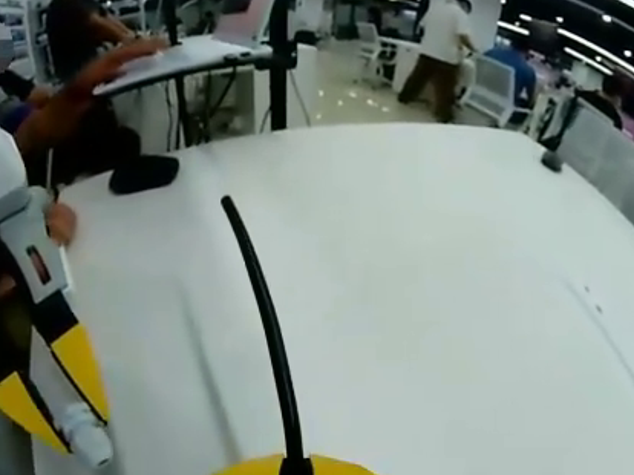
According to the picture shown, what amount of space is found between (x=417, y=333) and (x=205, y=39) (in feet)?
2.415

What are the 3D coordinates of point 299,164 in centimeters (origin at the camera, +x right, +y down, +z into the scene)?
(-2.3, -10.3, 45.0)

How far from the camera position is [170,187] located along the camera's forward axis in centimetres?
38.6

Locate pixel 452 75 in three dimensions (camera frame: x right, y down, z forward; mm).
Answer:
(1387, -1700, 2813)

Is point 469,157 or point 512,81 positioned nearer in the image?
point 469,157

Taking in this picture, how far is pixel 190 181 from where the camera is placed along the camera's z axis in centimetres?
39.9

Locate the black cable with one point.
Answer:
(265, 317)

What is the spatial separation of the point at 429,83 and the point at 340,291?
3601 millimetres

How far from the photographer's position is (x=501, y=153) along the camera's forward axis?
2.121 ft

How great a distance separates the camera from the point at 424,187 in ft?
1.450

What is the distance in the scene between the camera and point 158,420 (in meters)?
0.170

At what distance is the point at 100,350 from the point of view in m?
0.203

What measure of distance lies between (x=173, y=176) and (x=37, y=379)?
0.292 m

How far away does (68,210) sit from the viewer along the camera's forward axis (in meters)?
0.290

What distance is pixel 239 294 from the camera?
0.862 feet

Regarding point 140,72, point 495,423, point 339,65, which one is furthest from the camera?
point 339,65

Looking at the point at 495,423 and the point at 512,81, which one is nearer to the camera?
the point at 495,423
